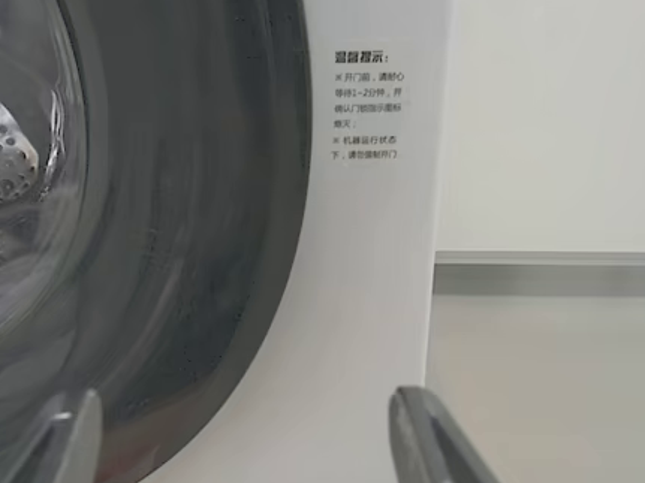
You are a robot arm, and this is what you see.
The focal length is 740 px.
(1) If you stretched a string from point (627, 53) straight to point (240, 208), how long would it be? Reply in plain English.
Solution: Between point (627, 53) and point (240, 208), the distance is 78.2 centimetres.
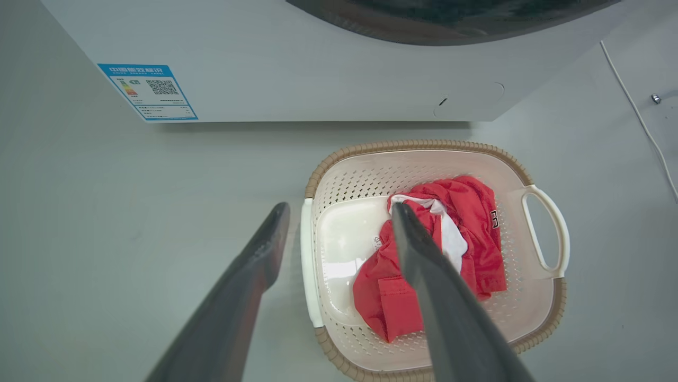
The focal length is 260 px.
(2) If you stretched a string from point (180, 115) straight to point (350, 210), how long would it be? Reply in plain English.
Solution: Between point (180, 115) and point (350, 210), the distance is 28.8 centimetres.
